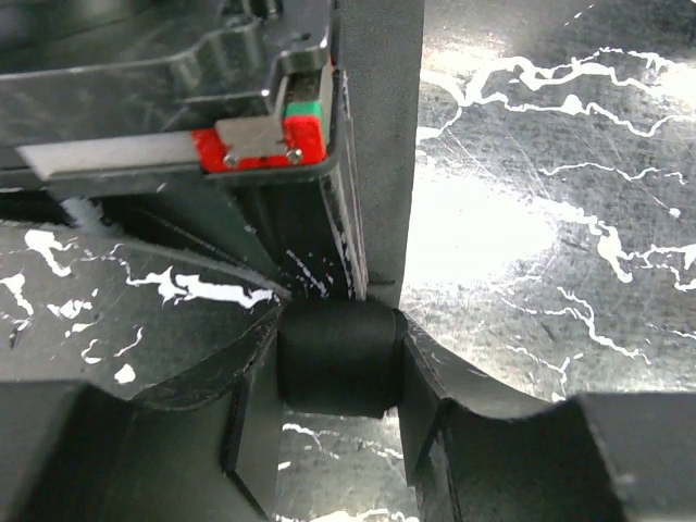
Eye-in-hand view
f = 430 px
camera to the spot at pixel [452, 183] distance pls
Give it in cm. 15.8 cm
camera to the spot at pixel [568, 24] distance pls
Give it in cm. 15.7 cm
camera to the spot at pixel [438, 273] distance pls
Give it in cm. 15.9 cm
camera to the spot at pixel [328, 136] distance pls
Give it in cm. 7.1 cm
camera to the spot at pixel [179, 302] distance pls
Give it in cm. 15.2 cm
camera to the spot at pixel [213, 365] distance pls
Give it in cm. 9.1 cm
